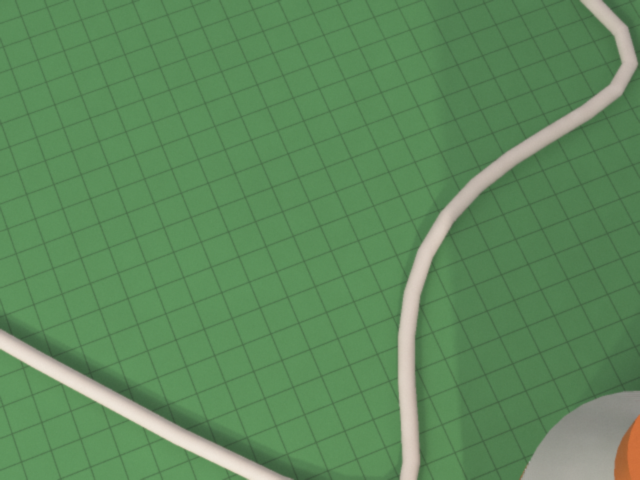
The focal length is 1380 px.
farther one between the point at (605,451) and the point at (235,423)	the point at (235,423)
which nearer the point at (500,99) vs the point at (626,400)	the point at (626,400)
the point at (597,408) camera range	30.1cm
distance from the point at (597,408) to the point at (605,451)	2.3cm
